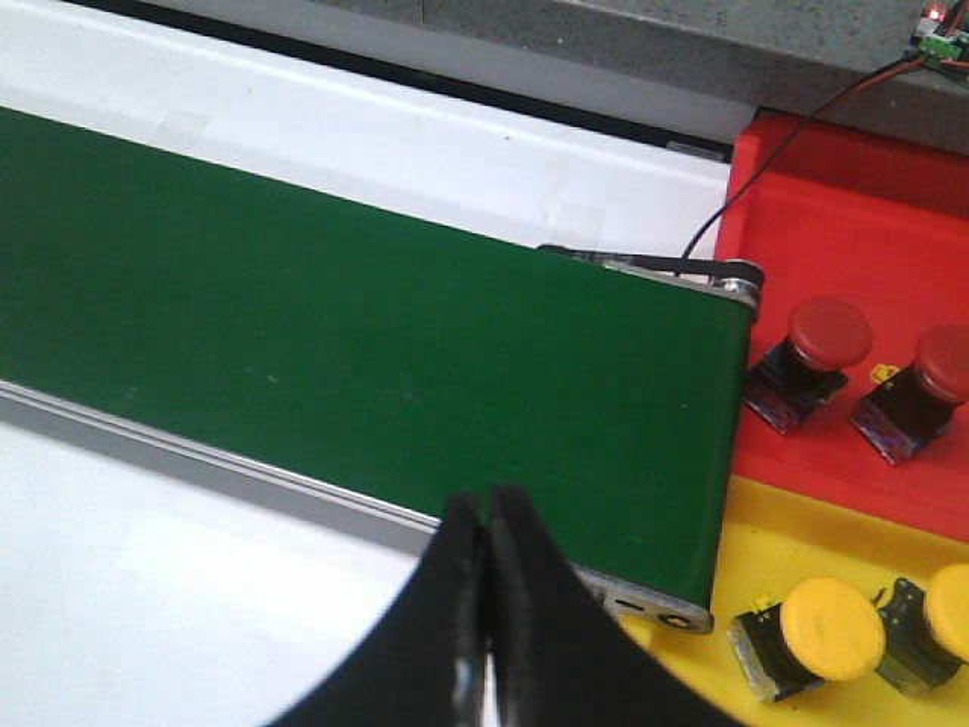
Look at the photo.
Prompt: Relative to the small circuit board at pixel column 940, row 37, which way is the yellow tray at pixel column 785, row 536 in the photo: right or left?
Response: left

Prompt: With this view, which vertical direction should the gripper go to line up with the small circuit board at pixel column 940, row 37?
Response: up

Prompt: Okay, so there's the small circuit board at pixel column 940, row 37. Is the yellow button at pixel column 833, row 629 farther from the camera than that, or closer?
Response: closer

Prompt: Would the red tray at pixel column 856, row 215 need to be moved right to sit directly in line with the unmoving gripper?
Response: no

Prompt: Answer farther or closer: relative to the camera, which way must the yellow button move to reach the red tray at pixel column 856, row 215?
Response: farther

